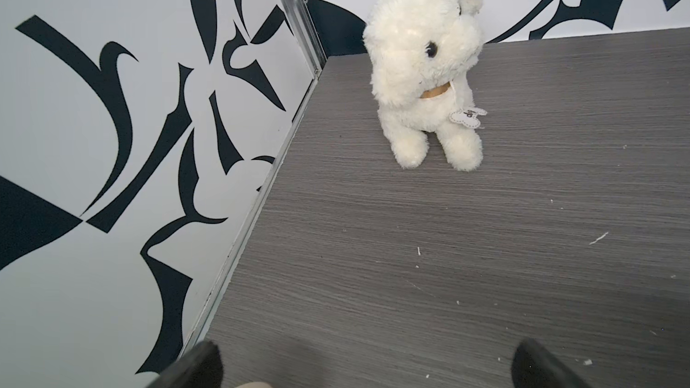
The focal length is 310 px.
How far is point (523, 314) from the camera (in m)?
0.301
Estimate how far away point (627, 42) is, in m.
0.466
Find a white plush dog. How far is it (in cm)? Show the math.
Location: (426, 63)
Opposite edges: (372, 66), (476, 63)
Span in the image = sqrt((476 - 372)^2 + (66 - 63)^2) = 104 px
Real span: about 10.5 cm
Depth = focal length * real span / span in the image = 310 * 10.5 / 104 = 31.3 cm
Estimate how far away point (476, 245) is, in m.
0.350
